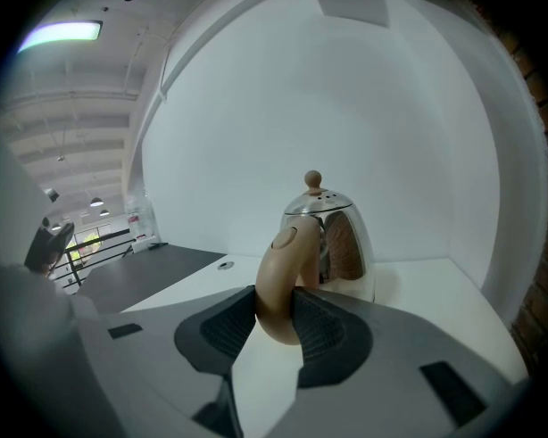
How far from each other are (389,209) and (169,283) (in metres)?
0.722

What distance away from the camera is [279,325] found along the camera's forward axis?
9.5 centimetres

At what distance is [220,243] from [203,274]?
20.6cm

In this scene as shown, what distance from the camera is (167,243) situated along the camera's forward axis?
1.083 m

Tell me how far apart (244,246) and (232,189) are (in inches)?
9.25

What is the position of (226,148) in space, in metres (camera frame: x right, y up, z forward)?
(-0.189, 0.282, 0.481)

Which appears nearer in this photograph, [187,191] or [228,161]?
[228,161]

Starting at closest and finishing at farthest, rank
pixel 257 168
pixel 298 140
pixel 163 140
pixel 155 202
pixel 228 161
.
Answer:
pixel 298 140
pixel 257 168
pixel 228 161
pixel 163 140
pixel 155 202

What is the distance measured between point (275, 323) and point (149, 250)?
1.444 metres

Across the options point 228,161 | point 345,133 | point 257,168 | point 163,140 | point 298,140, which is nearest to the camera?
point 345,133

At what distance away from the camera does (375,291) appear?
0.695 ft

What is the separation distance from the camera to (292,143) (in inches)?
13.93

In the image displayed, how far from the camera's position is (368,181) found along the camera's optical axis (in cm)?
28.1

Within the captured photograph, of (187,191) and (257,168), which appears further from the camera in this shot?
(187,191)

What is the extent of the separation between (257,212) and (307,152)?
25.2cm

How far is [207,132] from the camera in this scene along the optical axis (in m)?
0.520

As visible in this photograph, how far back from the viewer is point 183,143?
64.0 centimetres

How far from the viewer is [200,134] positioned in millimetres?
547

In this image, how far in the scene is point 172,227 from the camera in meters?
0.919

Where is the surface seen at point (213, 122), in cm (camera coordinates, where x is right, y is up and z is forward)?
(-26.5, 43.0, 48.9)

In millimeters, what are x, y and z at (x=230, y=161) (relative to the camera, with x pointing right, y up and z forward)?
(-167, 222, 482)

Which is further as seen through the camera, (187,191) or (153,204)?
(153,204)

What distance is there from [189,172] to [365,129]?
0.794m
